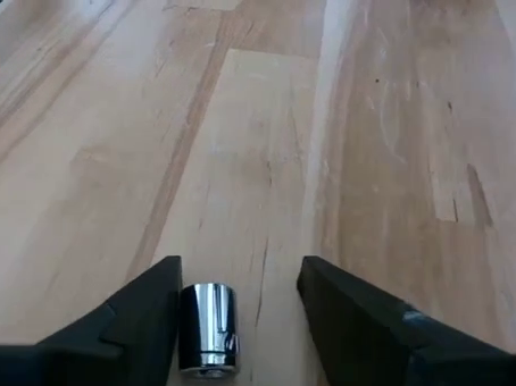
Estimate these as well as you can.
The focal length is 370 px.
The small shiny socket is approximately 1.1 centimetres in width.
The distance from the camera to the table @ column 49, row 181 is 9.4 centimetres.
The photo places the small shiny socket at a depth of 7.0 centimetres.
